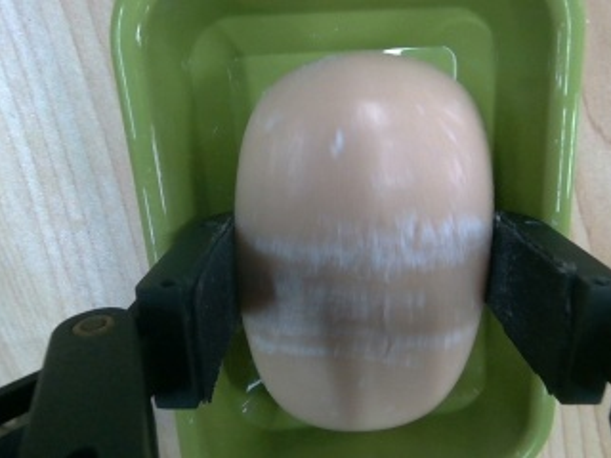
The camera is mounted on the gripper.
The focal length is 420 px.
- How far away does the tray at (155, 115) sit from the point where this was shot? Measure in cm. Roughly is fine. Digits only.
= 9
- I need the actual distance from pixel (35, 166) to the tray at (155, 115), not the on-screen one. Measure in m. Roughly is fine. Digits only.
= 0.05
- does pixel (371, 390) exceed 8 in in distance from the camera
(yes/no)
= no
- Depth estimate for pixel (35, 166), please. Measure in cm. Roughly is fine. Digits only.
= 12
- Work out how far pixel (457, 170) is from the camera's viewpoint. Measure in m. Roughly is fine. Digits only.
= 0.07
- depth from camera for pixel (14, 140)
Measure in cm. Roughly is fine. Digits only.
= 12
